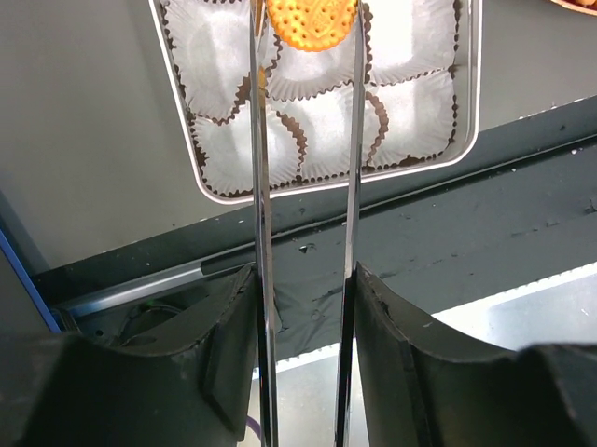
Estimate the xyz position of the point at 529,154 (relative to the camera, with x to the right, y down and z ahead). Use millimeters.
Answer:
(199, -62, 317)

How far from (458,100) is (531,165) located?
0.366ft

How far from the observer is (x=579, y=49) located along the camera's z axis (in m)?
0.28

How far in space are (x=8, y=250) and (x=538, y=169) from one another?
423 millimetres

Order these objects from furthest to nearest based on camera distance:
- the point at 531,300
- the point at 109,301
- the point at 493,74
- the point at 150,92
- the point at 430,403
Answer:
1. the point at 531,300
2. the point at 109,301
3. the point at 493,74
4. the point at 150,92
5. the point at 430,403

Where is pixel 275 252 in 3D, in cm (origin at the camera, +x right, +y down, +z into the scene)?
(-2.4, 2.5, 31.1)

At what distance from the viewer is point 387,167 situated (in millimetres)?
258

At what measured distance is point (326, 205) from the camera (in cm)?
30.7

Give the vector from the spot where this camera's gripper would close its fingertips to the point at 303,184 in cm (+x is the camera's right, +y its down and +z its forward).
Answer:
(-0.1, -4.6, 10.3)

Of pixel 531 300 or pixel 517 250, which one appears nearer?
pixel 517 250

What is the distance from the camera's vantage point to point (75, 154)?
266mm

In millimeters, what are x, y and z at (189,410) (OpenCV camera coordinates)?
(-20, 33, 63)

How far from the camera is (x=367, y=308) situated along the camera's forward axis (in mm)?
111

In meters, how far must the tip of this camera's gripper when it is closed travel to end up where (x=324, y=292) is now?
0.18

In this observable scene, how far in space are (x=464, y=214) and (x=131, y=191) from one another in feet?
0.90

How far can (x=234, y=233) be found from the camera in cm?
30.3

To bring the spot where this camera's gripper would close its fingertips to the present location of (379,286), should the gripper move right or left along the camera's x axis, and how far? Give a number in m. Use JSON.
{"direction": "right", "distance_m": 0.023}

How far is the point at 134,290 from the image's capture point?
308mm

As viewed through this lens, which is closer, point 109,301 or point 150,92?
point 150,92

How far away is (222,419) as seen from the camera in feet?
0.28

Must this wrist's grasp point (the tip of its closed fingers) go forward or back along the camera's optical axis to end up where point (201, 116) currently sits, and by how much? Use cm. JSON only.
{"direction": "forward", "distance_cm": 8.6}

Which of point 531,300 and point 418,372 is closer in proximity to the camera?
point 418,372

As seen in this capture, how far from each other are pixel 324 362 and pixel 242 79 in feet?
0.87

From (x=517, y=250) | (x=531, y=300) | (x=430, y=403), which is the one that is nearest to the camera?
(x=430, y=403)

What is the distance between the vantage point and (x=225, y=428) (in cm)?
8.9

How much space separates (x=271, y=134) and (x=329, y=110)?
0.140 ft

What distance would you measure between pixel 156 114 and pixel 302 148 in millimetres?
109
